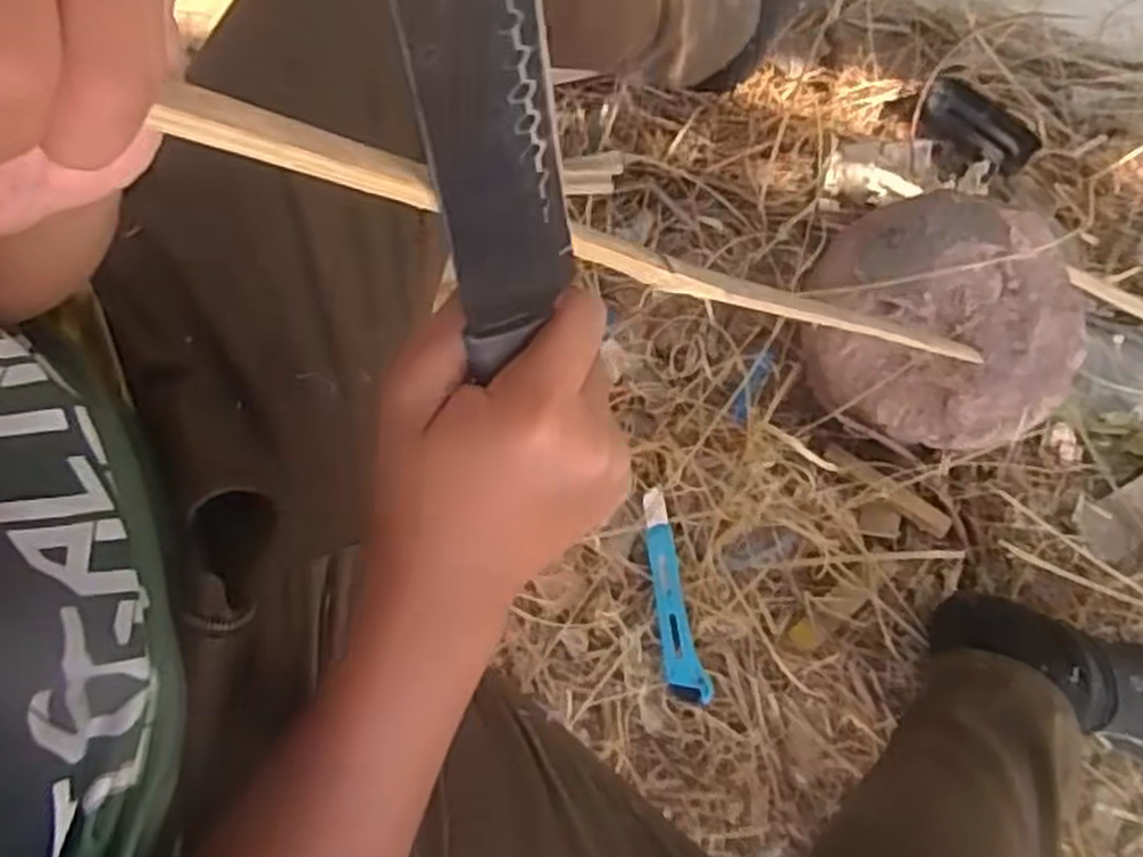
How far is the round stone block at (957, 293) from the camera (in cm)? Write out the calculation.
Edges: (799, 330), (1086, 330)
Physical size across the view ≈ 24.3 cm
Size in the image = 1086 − 799 = 287 px
Focal length ≈ 910 px
Distance = focal length × physical size ÷ size in the image = 910 × 24.3 ÷ 287 = 77.0 cm
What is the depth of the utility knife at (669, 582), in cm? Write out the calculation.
Edges: (647, 491), (703, 705)
Physical size across the view ≈ 18.5 cm
Size in the image = √((703 − 647)² + (705 − 491)²) = 221 px
Distance = focal length × physical size ÷ size in the image = 910 × 18.5 ÷ 221 = 76.2 cm
